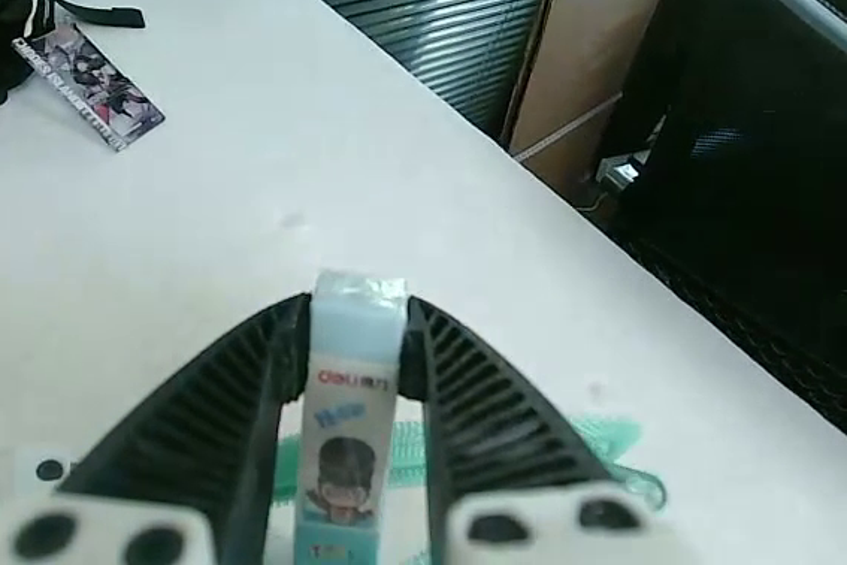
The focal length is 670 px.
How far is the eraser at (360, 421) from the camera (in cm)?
14.1
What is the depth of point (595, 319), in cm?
48.2
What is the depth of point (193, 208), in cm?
47.1
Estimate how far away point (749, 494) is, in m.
0.409
